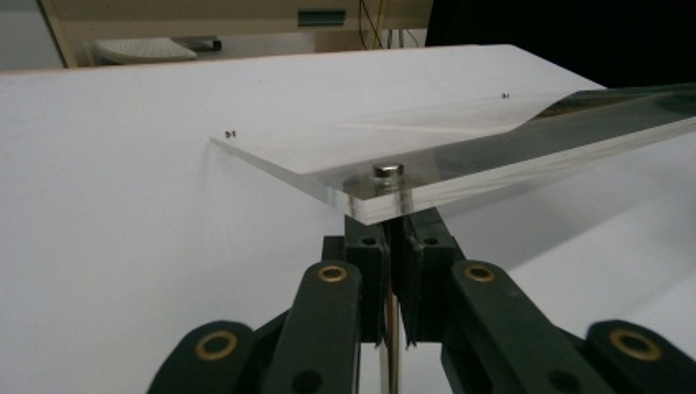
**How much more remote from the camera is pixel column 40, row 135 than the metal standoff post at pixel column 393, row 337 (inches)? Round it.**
7 inches

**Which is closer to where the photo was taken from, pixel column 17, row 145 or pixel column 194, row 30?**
Pixel column 17, row 145

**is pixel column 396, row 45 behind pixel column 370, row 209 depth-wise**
Yes

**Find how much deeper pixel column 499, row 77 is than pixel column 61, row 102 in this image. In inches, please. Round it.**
7 inches

